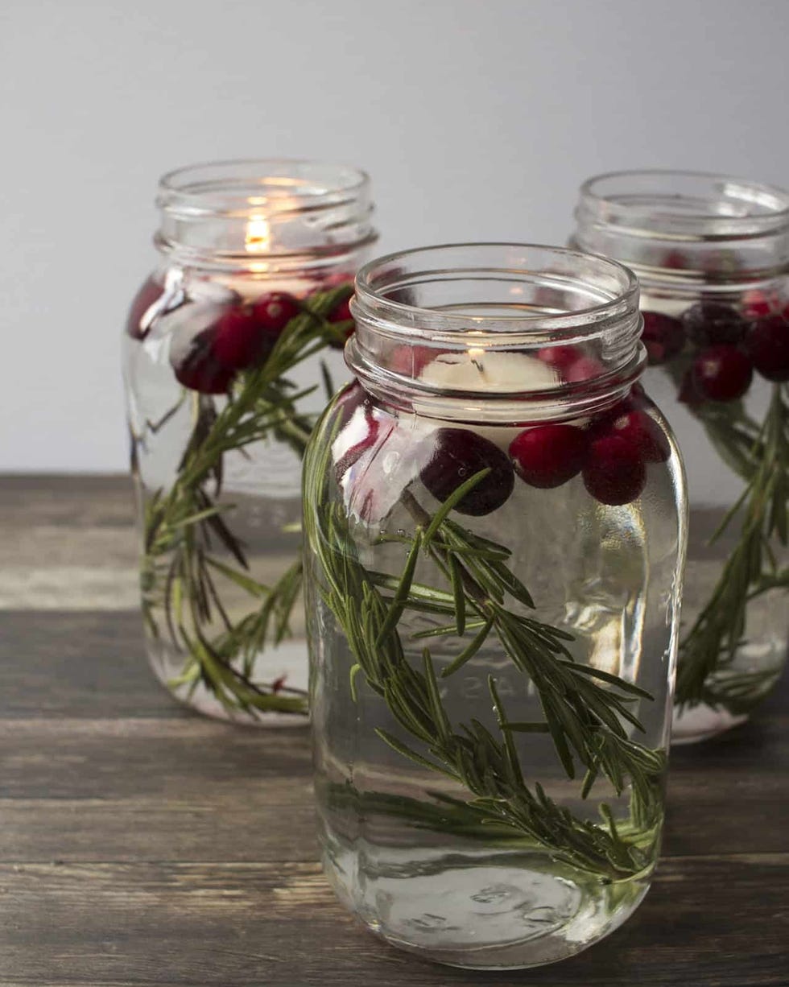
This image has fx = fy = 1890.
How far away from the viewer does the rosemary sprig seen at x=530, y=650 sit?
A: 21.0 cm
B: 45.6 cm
B
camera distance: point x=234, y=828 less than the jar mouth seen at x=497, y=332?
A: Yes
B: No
B
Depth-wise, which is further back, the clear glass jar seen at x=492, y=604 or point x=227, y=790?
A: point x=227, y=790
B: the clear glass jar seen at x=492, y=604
A
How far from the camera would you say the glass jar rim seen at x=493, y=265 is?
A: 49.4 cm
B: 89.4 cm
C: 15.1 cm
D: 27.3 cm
A
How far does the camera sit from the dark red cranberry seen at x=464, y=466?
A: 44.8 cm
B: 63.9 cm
A
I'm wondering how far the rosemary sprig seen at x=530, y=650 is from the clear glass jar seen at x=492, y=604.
1.4 cm
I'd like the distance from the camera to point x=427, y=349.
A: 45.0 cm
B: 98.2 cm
A
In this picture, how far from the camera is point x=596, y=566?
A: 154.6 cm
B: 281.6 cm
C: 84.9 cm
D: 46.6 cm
D
